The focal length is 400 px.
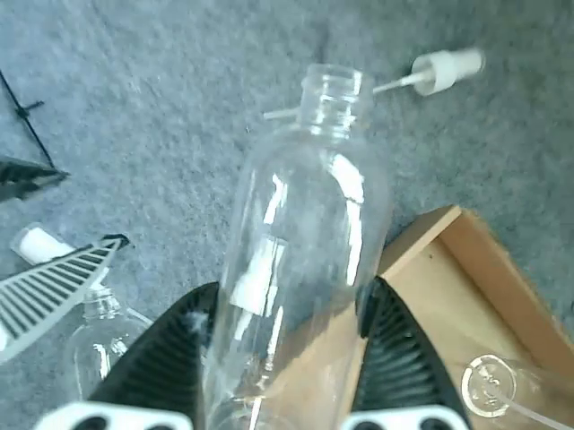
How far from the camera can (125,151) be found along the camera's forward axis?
222 millimetres

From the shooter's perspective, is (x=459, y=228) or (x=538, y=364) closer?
(x=459, y=228)

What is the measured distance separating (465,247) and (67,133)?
23.1cm

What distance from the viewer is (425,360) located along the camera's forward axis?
0.293 ft

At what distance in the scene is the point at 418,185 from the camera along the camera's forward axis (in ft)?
0.83

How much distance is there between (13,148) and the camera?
0.21 m

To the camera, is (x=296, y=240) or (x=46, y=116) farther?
(x=46, y=116)

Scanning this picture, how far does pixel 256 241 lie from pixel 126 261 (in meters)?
0.12

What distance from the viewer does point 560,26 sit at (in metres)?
0.28

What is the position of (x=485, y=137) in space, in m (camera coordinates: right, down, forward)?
(0.122, -0.051, 0.263)

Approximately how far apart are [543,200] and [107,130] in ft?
0.90

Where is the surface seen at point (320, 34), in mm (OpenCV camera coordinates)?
(14, -111, 248)

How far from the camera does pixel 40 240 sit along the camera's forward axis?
196 mm

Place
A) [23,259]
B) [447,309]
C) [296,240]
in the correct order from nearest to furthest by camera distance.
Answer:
[296,240], [23,259], [447,309]

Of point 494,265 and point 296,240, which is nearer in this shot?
point 296,240

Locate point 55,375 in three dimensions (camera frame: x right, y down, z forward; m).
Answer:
(-0.124, 0.082, 0.207)

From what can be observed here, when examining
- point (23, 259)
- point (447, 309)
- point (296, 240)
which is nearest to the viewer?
point (296, 240)

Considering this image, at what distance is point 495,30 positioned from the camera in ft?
0.89

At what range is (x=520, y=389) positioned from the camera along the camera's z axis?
0.25 m

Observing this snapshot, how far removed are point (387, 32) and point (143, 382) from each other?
0.24 metres

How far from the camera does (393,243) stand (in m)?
0.24

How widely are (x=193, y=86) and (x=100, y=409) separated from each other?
19.5 cm
